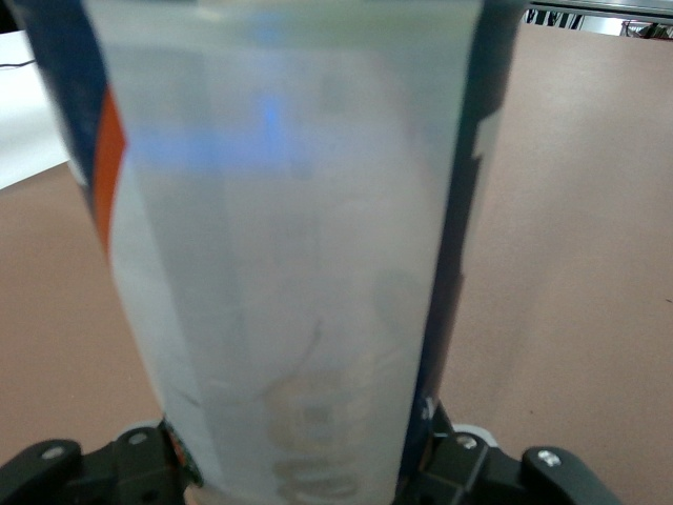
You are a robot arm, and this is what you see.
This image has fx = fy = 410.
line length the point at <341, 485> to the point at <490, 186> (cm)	36.9
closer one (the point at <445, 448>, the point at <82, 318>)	point at <445, 448>
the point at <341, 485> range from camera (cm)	9.6
